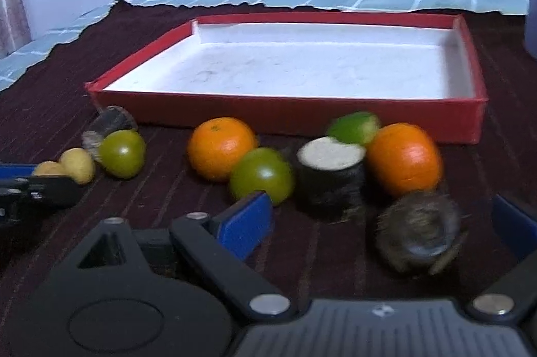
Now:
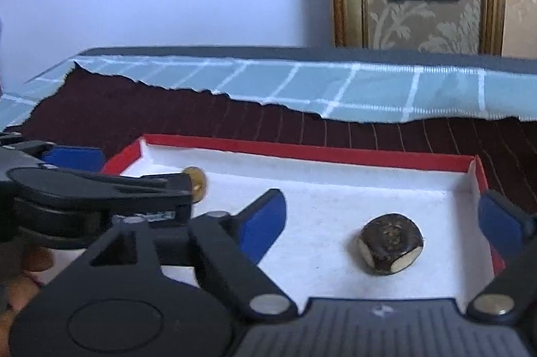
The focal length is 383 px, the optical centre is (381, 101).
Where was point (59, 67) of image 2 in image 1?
[103, 7]
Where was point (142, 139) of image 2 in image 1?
[195, 22]
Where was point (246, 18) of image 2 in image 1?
out of view
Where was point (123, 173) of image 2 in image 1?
[181, 42]
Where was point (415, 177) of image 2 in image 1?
[415, 34]
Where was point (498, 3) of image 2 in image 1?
out of view
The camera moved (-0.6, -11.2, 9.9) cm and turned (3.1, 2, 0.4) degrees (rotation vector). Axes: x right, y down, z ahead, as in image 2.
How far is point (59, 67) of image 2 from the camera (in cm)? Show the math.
In image 1: (103, 7)
Lens distortion: too large to triangulate
Estimated depth ~ 64.7 cm
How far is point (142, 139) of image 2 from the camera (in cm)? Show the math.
In image 1: (195, 22)
Lens distortion: too large to triangulate
Estimated depth ~ 32.0 cm
